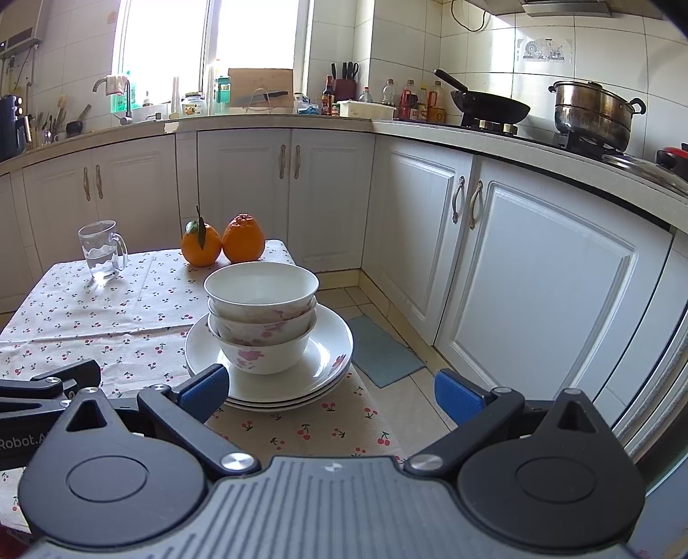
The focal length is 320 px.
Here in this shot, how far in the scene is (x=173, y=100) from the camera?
1223mm

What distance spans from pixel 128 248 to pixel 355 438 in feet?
4.177

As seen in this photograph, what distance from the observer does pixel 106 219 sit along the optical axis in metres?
1.041

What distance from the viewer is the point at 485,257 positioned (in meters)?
0.816

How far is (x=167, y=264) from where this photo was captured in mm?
557

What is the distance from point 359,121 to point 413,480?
4.418 ft

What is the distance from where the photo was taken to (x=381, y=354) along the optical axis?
120.2 centimetres

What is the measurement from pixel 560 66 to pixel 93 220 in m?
1.961

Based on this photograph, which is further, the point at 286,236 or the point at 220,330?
the point at 286,236

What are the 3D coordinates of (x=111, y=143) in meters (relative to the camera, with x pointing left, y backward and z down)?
(0.839, -0.889, -0.572)

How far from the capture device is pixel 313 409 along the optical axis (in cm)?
30.7

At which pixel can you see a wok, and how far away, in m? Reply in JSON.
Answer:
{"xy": [488, 105], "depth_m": 0.853}

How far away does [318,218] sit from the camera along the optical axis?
1384mm

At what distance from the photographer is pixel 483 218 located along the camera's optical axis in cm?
79.6

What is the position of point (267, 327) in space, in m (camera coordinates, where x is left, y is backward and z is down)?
(0.056, -0.266, 0.027)

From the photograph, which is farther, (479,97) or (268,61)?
(268,61)

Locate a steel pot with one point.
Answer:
(596, 112)

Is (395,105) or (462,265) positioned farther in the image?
(395,105)

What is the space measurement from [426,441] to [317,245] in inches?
37.72
